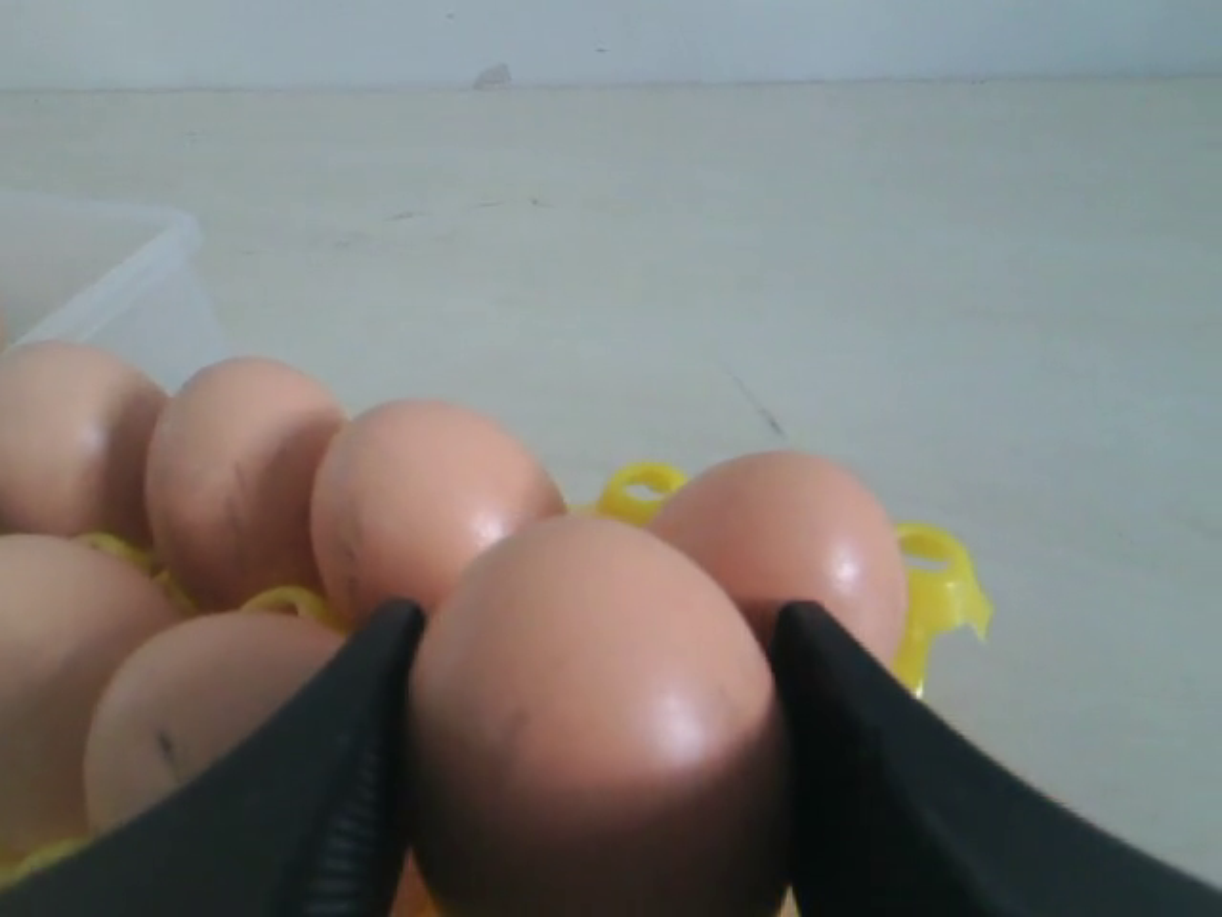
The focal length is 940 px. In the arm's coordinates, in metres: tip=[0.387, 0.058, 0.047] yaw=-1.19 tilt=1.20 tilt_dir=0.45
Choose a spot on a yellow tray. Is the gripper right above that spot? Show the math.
Yellow tray: pixel (938, 581)
Spot straight below the gripper: (603, 666)
Offset right in the picture ≈ 0.050 m
Offset up in the picture ≈ 0.025 m
Picture right, in the arm's axes = (cos(yaw), sin(yaw)) = (cos(-1.19), sin(-1.19)) = (0.372, -0.928)
Picture up, in the arm's axes = (-sin(yaw), cos(yaw)) = (0.928, 0.372)
Move = offset right × picture right + offset up × picture up = 0.050 × (0.372, -0.928) + 0.025 × (0.928, 0.372) = (0.042, -0.037) m
New position = tip + move = (0.387, 0.058) + (0.042, -0.037) = (0.429, 0.021) m
Length of the move = √(0.042² + (-0.037)²) = 0.056 m
Lined up (within 0.02 m)? 0.056 ≥ 0.02, so no
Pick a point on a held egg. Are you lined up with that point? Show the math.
Held egg: pixel (592, 767)
Spot straight below the gripper: (603, 666)
Offset right in the picture ≈ 0.003 m
Offset up in the picture ≈ -0.027 m
Picture right, in the arm's axes = (cos(yaw), sin(yaw)) = (cos(-1.19), sin(-1.19)) = (0.372, -0.928)
Picture up, in the arm's axes = (-sin(yaw), cos(yaw)) = (0.928, 0.372)
Move = offset right × picture right + offset up × picture up = 0.003 × (0.372, -0.928) + (-0.027) × (0.928, 0.372) = (-0.024, -0.013) m
New position = tip + move = (0.387, 0.058) + (-0.024, -0.013) = (0.363, 0.045) m
Length of the move = √((-0.024)² + (-0.013)²) = 0.027 m
Lined up (within 0.02 m)? 0.027 ≥ 0.02, so no
